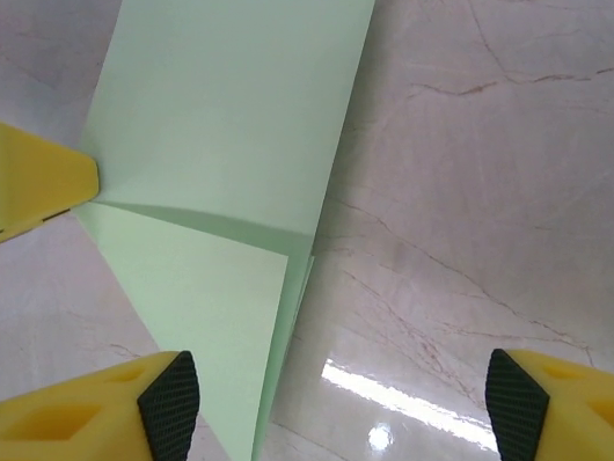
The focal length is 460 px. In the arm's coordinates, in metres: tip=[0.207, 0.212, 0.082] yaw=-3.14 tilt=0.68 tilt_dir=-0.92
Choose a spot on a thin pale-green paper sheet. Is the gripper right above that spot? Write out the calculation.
Thin pale-green paper sheet: at (212, 131)
Spot straight below the gripper: (432, 314)
Gap right in the picture ≈ -0.076 m
Gap up in the picture ≈ 0.068 m
Picture right, in the arm's axes = (cos(yaw), sin(yaw)) = (cos(-3.14), sin(-3.14)) = (-1.000, -0.002)
Picture up, in the arm's axes = (-sin(yaw), cos(yaw)) = (0.002, -1.000)
Move = gap right · picture right + gap up · picture up = -0.076 · (-1.000, -0.002) + 0.068 · (0.002, -1.000) = (0.076, -0.068) m
New position = tip + move = (0.207, 0.212) + (0.076, -0.068) = (0.283, 0.144) m
Length of the move = √(0.076² + (-0.068)²) = 0.102 m
Lined up (within 0.02 m)? 0.102 ≥ 0.02, so no
